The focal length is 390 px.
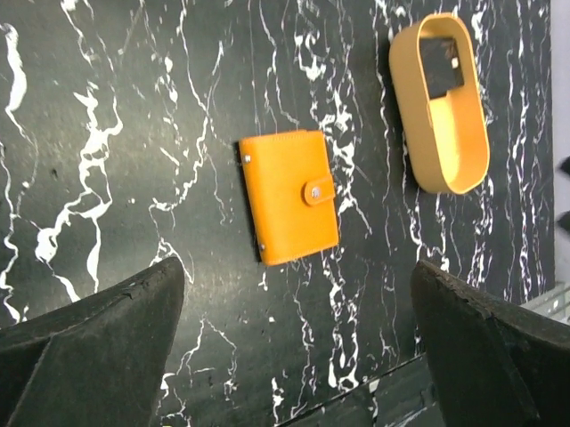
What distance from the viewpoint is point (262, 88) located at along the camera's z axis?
12.79 inches

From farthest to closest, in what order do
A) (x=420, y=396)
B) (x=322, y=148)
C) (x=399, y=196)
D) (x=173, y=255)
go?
(x=420, y=396)
(x=399, y=196)
(x=322, y=148)
(x=173, y=255)

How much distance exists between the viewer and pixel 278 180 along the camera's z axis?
12.32 inches

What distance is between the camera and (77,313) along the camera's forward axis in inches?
3.56

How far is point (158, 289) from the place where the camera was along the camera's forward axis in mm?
122

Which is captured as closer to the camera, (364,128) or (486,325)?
(486,325)

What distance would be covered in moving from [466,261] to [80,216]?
0.454m

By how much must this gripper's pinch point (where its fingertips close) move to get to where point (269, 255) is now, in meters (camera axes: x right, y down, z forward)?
(-0.017, 0.015, 0.166)

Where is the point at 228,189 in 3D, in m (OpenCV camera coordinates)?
(-0.044, -0.019, 0.310)

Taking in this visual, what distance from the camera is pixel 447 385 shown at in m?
0.107

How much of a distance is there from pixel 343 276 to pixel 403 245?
94 millimetres

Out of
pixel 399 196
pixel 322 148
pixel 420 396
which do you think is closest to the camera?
pixel 322 148

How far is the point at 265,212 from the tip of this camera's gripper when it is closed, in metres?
0.163

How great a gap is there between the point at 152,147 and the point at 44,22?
9.5 cm

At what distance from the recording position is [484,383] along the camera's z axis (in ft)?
0.281

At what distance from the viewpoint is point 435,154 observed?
39.2cm

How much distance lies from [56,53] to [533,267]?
693 millimetres

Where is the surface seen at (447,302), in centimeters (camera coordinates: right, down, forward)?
(4.6, 2.5, 10.7)

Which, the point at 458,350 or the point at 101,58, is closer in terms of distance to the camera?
the point at 458,350

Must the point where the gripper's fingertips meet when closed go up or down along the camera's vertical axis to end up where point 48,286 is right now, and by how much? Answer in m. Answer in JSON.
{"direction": "down", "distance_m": 0.026}

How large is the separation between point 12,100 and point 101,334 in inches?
8.19

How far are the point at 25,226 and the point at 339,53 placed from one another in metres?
0.298

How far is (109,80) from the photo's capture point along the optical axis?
0.260 m

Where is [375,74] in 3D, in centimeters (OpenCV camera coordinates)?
(9.5, -14.6, 39.9)

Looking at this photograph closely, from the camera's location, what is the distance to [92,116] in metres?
0.255

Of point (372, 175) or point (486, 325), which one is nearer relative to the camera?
point (486, 325)

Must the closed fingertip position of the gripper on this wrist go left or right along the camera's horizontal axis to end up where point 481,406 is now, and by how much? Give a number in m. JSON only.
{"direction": "right", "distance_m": 0.042}
